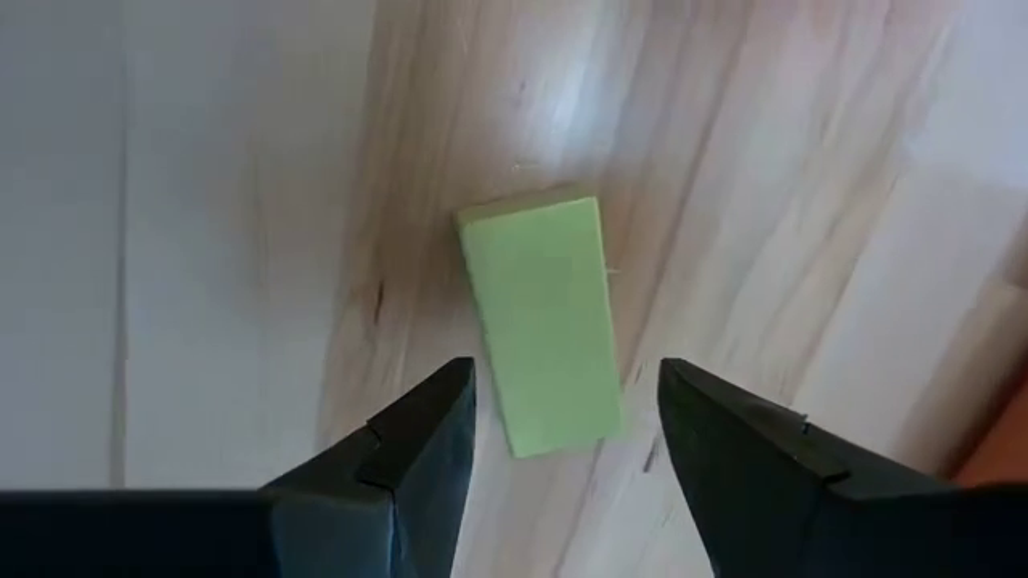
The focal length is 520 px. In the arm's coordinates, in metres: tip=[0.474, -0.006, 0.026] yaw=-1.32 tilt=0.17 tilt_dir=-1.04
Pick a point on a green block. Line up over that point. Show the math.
Green block: pixel (542, 323)
Where the gripper would land: (560, 361)
Error right in the picture ≈ -0.005 m
Error up in the picture ≈ 0.009 m
Picture right, in the arm's axes = (cos(yaw), sin(yaw)) = (cos(-1.32), sin(-1.32)) = (0.248, -0.969)
Picture up, in the arm's axes = (-sin(yaw), cos(yaw)) = (0.969, 0.248)
Move = error right · picture right + error up · picture up = -0.005 · (0.248, -0.969) + 0.009 · (0.969, 0.248) = (0.007, 0.007) m
New position = tip + move = (0.474, -0.006) + (0.007, 0.007) = (0.481, 0.001) m
Length of the move = √(0.007² + 0.007²) = 0.010 m
Lined up before moving (within 0.02 m)? 0.010 < 0.02, so yes
